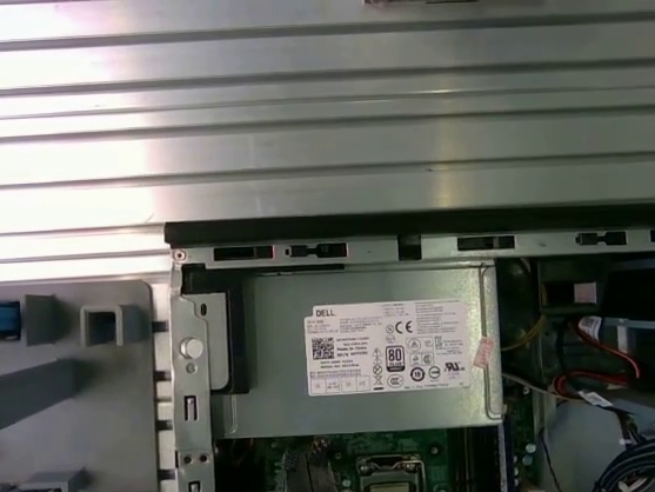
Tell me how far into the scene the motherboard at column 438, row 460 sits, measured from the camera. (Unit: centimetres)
35.7 cm from the camera.
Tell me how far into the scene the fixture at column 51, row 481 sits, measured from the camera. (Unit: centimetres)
34.2 cm from the camera.
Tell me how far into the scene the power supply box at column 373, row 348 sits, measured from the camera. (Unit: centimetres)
22.0 cm from the camera.
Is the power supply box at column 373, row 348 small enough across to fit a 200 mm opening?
Yes.
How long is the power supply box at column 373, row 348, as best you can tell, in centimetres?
Maybe 11.1 cm.
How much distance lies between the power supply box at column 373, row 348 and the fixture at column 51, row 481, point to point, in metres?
Straight line: 0.272 m.
